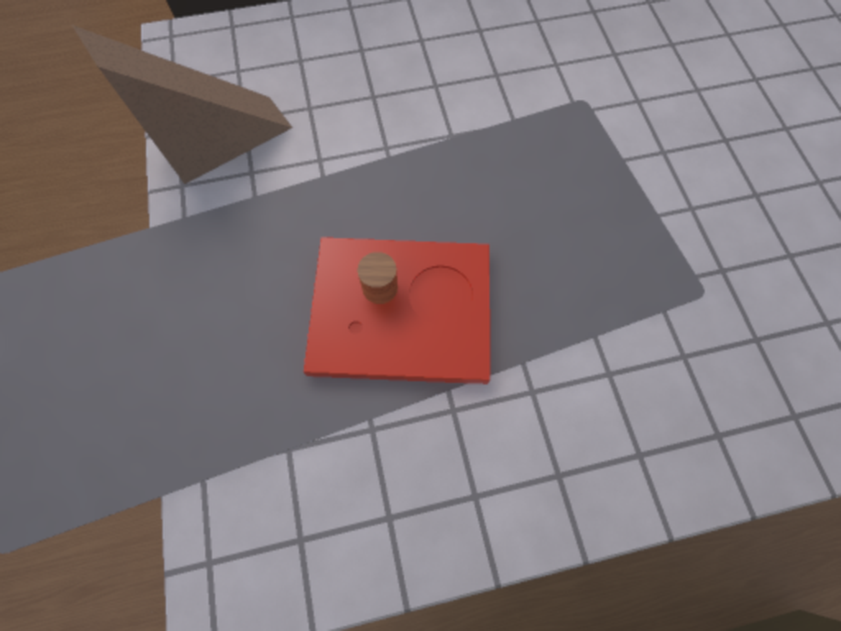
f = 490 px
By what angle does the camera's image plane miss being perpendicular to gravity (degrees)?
21
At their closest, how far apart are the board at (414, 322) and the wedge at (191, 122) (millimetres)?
117
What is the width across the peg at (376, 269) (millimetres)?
27
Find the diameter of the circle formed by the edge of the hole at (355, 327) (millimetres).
10
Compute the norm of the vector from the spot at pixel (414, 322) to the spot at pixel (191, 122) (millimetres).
227
